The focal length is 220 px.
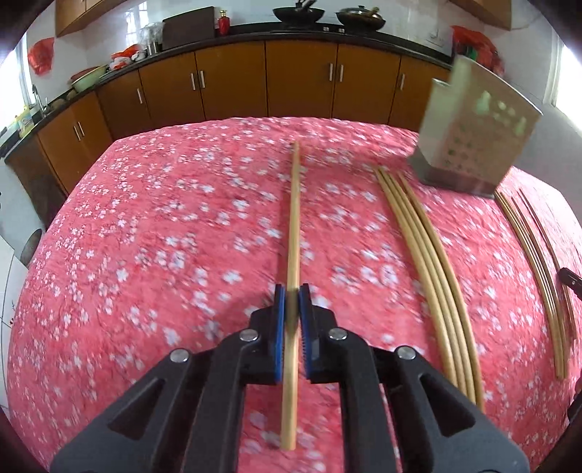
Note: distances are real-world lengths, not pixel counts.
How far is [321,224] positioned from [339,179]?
0.194ft

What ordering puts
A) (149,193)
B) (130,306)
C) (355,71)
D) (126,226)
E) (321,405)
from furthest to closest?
(355,71) → (149,193) → (126,226) → (130,306) → (321,405)

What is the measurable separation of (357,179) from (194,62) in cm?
122.6

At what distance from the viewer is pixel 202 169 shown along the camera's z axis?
8.17 inches

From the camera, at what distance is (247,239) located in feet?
0.51

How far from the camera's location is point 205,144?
0.24 metres

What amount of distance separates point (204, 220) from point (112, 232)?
97 mm

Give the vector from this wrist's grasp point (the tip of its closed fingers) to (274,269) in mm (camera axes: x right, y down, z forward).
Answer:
(-10, -15, 10)

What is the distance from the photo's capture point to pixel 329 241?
6.09 inches

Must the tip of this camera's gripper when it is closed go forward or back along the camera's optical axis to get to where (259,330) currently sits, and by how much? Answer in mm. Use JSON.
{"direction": "back", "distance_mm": 51}

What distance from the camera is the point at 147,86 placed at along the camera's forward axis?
0.88m

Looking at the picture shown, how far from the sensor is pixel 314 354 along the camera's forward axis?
0.07 meters

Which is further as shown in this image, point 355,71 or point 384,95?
point 384,95

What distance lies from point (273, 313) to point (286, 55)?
1244 millimetres

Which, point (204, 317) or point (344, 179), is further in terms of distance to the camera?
point (344, 179)

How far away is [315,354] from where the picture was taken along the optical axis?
69mm

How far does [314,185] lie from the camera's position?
7.50 inches

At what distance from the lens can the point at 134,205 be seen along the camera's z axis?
0.18m

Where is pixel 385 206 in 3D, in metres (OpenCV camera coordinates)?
(0.081, -0.026, 0.178)

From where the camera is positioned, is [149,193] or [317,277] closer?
[317,277]

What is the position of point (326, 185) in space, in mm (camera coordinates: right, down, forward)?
(32, -46, 192)

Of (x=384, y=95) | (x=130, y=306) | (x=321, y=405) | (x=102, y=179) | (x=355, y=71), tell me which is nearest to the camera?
(x=321, y=405)

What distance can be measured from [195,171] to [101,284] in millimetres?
140

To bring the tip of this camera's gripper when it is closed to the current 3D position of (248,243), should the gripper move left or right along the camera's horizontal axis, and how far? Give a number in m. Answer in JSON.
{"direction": "left", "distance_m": 0.029}

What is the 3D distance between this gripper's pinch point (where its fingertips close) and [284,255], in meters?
0.03

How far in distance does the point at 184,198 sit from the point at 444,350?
231 mm

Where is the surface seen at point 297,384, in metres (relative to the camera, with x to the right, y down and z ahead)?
(0.004, 0.076, 0.098)
